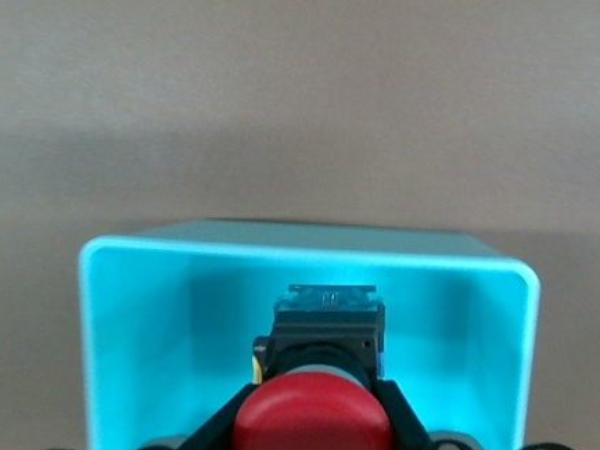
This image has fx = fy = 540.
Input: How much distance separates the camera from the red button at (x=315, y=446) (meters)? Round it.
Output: 0.12 meters.
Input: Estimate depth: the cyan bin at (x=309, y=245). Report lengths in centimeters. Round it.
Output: 18 centimeters.
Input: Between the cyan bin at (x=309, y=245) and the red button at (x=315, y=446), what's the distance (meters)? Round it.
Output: 0.07 meters.
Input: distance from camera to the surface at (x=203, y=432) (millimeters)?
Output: 132 millimeters.
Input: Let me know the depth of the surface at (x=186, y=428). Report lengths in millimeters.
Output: 256 millimeters.
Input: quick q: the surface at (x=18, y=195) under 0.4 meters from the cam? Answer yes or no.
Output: Yes.
